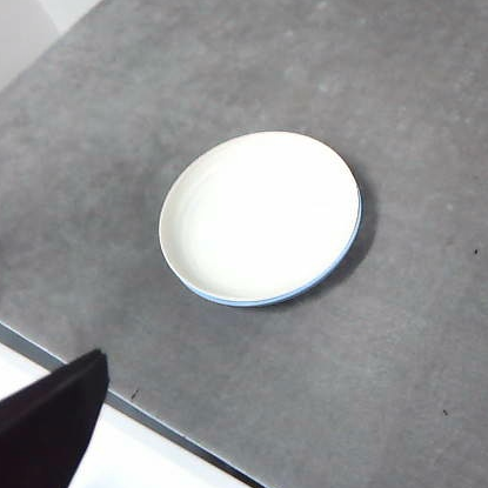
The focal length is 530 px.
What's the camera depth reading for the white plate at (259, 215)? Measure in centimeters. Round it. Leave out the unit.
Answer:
55
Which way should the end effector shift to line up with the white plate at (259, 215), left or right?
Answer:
left
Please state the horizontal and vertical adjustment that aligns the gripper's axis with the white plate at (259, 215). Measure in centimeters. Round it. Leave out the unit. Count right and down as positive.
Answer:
(-4, 10)
